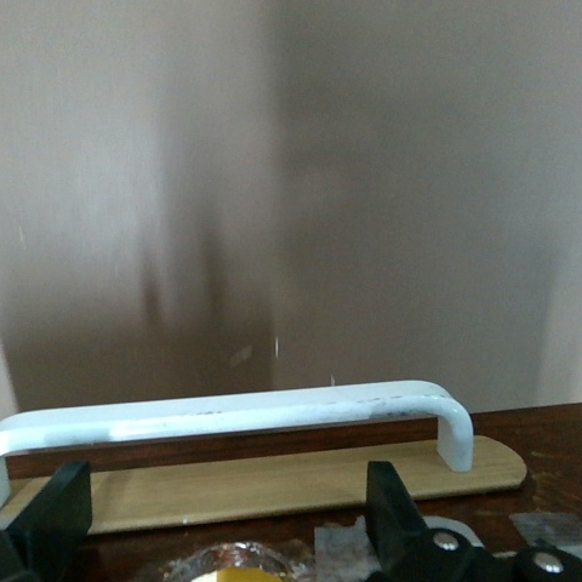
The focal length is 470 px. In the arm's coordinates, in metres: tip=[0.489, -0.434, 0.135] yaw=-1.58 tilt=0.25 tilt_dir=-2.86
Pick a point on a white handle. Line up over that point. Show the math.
White handle: at (284, 409)
Spot straight below the gripper: (226, 321)
Offset right in the picture ≈ 0.019 m
Offset up in the picture ≈ 0.027 m (measured parallel to the ground, though from here the point appears below the landing spot)
Picture right, in the arm's axes = (cos(yaw), sin(yaw)) = (cos(-1.58), sin(-1.58)) = (-0.009, -1.000)
Picture up, in the arm's axes = (-sin(yaw), cos(yaw)) = (1.000, -0.009)
Move = offset right * picture right + offset up * picture up = 0.019 * (-0.009, -1.000) + 0.027 * (1.000, -0.009) = (0.027, -0.019) m
Goal = tip + move = (0.489, -0.434) + (0.027, -0.019) = (0.516, -0.453) m
Length of the move = sqrt(0.027^2 + (-0.019)^2) = 0.033 m
Lined up before the move (within 0.02 m)? 0.033 >= 0.02, so no
